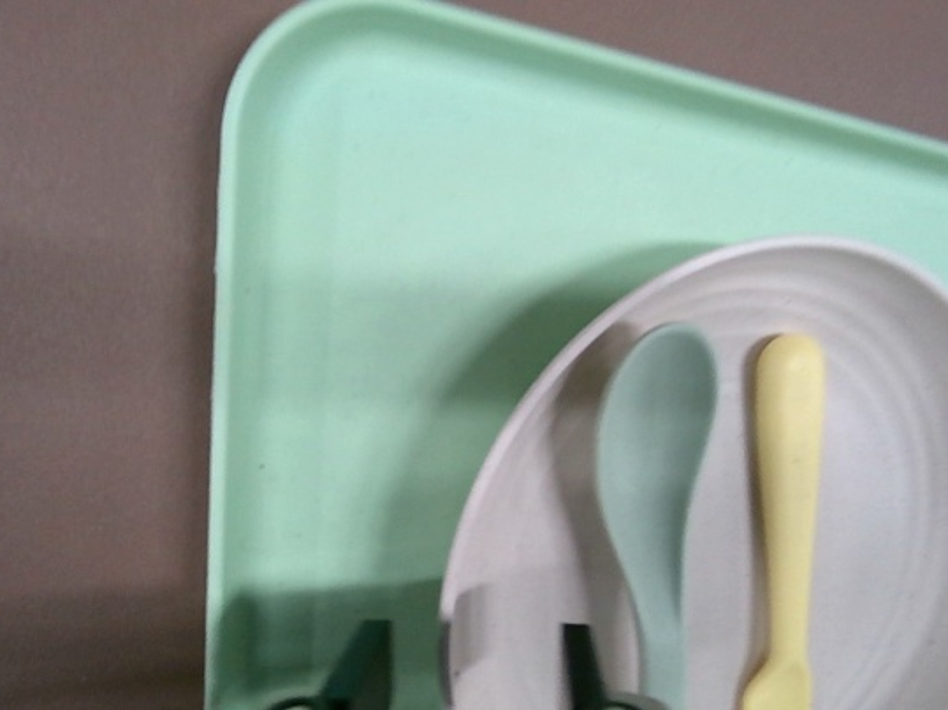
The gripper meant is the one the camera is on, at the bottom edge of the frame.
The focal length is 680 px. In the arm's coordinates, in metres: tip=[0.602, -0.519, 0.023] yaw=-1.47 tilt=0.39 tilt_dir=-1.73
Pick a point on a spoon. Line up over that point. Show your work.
Spoon: pixel (658, 405)
Where the gripper would land: (465, 672)
Error right in the image ≈ 0.046 m
Error up in the image ≈ 0.067 m
Image right, in the arm's axes = (cos(yaw), sin(yaw)) = (cos(-1.47), sin(-1.47)) = (0.101, -0.995)
Image up, in the arm's axes = (-sin(yaw), cos(yaw)) = (0.995, 0.101)
Move = error right × image right + error up × image up = 0.046 × (0.101, -0.995) + 0.067 × (0.995, 0.101) = (0.071, -0.039) m
New position = tip + move = (0.602, -0.519) + (0.071, -0.039) = (0.673, -0.558) m
Length of the move = √(0.071² + (-0.039)²) = 0.081 m
Lined up before moving (within 0.02 m)? 0.081 ≥ 0.02, so no
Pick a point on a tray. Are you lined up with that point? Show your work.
Tray: pixel (451, 183)
Where the gripper would land: (465, 672)
Error right in the image ≈ 0.003 m
Error up in the image ≈ 0.118 m
Image right, in the arm's axes = (cos(yaw), sin(yaw)) = (cos(-1.47), sin(-1.47)) = (0.101, -0.995)
Image up, in the arm's axes = (-sin(yaw), cos(yaw)) = (0.995, 0.101)
Move = error right × image right + error up × image up = 0.003 × (0.101, -0.995) + 0.118 × (0.995, 0.101) = (0.118, 0.009) m
New position = tip + move = (0.602, -0.519) + (0.118, 0.009) = (0.720, -0.510) m
Length of the move = √(0.118² + 0.009²) = 0.118 m
Lined up (within 0.02 m)? 0.118 ≥ 0.02, so no
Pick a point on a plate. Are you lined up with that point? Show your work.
Plate: pixel (920, 475)
Where the gripper would land: (465, 672)
Error right in the image ≈ 0.159 m
Error up in the image ≈ 0.032 m
Image right, in the arm's axes = (cos(yaw), sin(yaw)) = (cos(-1.47), sin(-1.47)) = (0.101, -0.995)
Image up, in the arm's axes = (-sin(yaw), cos(yaw)) = (0.995, 0.101)
Move = error right × image right + error up × image up = 0.159 × (0.101, -0.995) + 0.032 × (0.995, 0.101) = (0.048, -0.155) m
New position = tip + move = (0.602, -0.519) + (0.048, -0.155) = (0.650, -0.674) m
Length of the move = √(0.048² + (-0.155)²) = 0.162 m
Lined up (within 0.02 m)? 0.162 ≥ 0.02, so no
